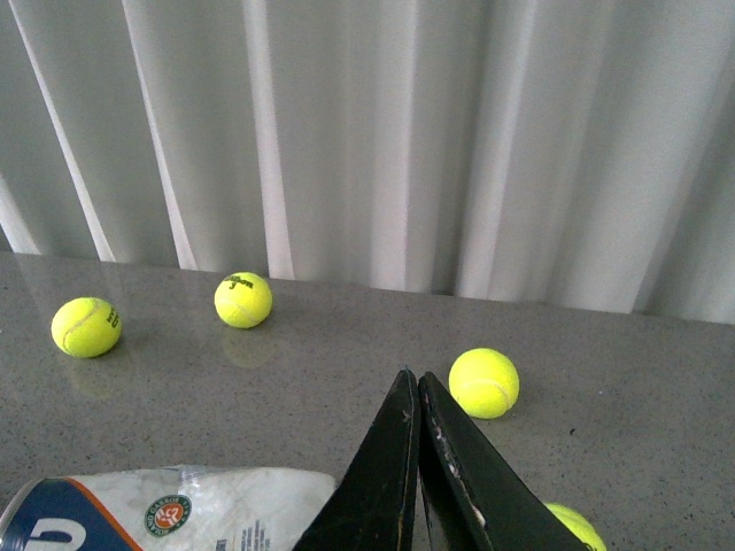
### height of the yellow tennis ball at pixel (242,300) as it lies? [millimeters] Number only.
67

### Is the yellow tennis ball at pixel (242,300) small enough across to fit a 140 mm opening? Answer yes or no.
Yes.

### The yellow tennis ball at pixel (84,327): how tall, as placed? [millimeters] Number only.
63

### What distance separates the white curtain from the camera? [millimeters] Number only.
565

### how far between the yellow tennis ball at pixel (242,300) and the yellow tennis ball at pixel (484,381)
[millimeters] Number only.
292

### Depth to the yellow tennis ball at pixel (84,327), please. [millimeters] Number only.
493

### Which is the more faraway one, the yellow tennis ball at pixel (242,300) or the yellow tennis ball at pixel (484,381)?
yellow tennis ball at pixel (242,300)

